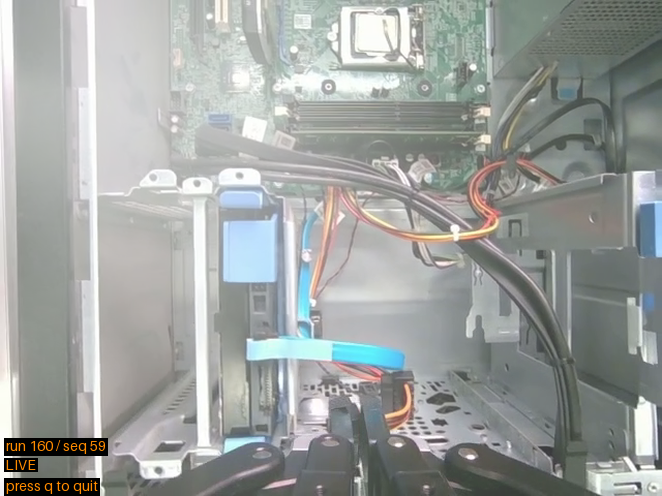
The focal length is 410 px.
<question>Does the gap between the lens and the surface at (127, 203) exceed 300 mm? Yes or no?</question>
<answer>No</answer>
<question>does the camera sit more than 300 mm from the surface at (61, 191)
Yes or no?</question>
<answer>No</answer>
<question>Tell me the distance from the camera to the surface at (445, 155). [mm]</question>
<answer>About 317 mm</answer>
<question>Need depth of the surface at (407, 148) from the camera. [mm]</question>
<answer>About 306 mm</answer>
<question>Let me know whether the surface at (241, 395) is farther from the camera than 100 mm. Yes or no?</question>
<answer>Yes</answer>
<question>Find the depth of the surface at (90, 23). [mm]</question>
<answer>About 161 mm</answer>
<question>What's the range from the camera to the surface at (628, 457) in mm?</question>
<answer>About 178 mm</answer>
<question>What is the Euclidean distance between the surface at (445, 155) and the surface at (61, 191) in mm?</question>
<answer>About 257 mm</answer>
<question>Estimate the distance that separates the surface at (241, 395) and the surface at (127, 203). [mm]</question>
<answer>About 103 mm</answer>
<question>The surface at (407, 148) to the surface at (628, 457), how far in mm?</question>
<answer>About 224 mm</answer>
